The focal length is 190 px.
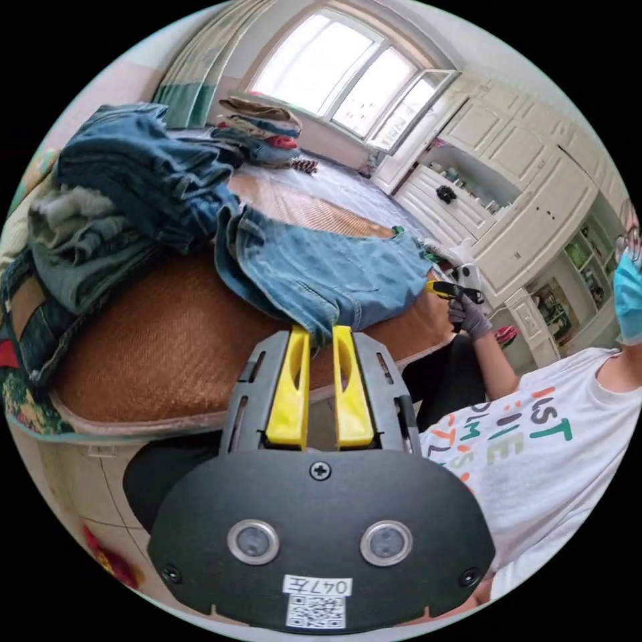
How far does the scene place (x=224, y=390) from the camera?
9.58 inches

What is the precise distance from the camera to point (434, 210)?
209.3cm

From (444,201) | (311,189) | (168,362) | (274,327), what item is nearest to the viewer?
(168,362)

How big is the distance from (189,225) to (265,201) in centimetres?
50.0

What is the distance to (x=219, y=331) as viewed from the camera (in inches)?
10.89

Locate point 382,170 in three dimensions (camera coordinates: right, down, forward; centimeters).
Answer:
(106.0, -276.3, 255.8)

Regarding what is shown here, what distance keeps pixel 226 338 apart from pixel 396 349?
0.440 meters

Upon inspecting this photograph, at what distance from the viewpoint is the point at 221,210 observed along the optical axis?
10.40 inches

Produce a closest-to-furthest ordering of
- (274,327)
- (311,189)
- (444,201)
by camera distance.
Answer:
(274,327)
(311,189)
(444,201)

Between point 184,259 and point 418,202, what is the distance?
3107mm

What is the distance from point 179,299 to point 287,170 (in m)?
1.364

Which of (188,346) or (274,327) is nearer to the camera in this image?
(188,346)

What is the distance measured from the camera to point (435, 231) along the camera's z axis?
2.146 meters

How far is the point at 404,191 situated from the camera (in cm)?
238.6

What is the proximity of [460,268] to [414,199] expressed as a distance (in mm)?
1506

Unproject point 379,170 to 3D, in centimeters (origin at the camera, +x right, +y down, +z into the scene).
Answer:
(102.0, -281.6, 261.9)

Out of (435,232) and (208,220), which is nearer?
(208,220)

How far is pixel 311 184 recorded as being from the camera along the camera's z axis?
1102 millimetres

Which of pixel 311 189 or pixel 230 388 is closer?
pixel 230 388

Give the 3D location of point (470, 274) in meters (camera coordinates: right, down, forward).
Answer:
(1.550, -0.544, 1.578)

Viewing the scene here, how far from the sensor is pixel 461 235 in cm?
186.3

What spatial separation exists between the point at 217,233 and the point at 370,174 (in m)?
3.890

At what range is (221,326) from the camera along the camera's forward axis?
0.283 metres
